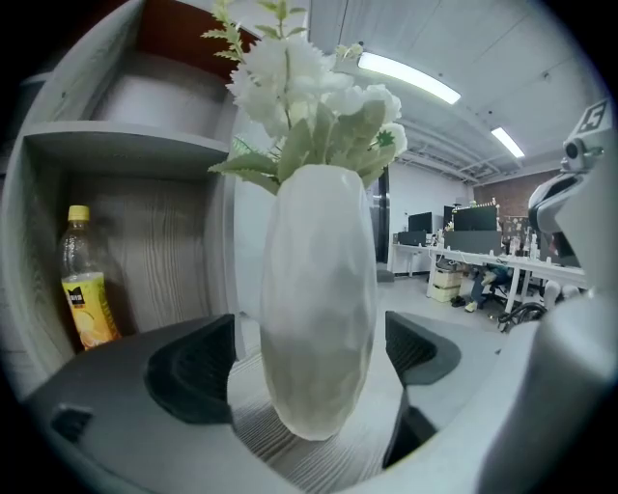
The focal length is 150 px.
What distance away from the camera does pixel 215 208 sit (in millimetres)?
171

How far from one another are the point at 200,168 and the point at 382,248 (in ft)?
10.952

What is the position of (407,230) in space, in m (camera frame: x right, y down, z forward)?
(2.146, -0.357, 2.935)

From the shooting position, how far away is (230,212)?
0.157 metres

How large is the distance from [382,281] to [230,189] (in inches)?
120.22

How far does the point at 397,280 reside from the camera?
2771 millimetres

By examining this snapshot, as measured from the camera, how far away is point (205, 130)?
20.3cm

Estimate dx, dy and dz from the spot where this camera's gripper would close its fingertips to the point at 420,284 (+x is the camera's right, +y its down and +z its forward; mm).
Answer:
(2146, 704, 2339)

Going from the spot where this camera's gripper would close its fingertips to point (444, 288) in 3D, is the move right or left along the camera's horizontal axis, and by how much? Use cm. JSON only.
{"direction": "right", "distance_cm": 186.8}

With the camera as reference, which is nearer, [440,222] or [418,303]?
[418,303]

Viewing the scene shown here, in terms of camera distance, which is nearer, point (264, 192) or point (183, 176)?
point (183, 176)

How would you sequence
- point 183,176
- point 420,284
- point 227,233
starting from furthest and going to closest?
point 420,284 → point 183,176 → point 227,233

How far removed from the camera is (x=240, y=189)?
277 mm

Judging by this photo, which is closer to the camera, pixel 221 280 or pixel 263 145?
pixel 221 280

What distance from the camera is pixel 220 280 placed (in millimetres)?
171

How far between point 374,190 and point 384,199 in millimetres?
305

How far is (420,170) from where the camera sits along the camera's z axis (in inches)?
111.55

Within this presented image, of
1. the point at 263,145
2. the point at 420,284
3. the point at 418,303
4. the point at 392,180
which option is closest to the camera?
the point at 263,145

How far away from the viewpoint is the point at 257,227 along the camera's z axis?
291 millimetres

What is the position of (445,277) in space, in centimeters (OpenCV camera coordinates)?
(187.8, 44.2, 159.7)

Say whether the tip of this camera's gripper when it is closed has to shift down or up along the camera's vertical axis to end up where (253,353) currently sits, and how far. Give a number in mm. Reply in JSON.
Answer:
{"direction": "down", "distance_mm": 122}

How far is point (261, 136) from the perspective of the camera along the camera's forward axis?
272mm

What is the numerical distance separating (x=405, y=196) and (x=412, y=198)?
22.2 centimetres

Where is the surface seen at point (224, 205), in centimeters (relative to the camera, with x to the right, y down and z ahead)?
(-10.1, -4.8, 15.2)

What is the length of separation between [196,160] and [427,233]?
110.31 inches

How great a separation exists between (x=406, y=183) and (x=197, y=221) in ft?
12.466

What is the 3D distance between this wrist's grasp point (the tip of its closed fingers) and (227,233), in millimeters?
135
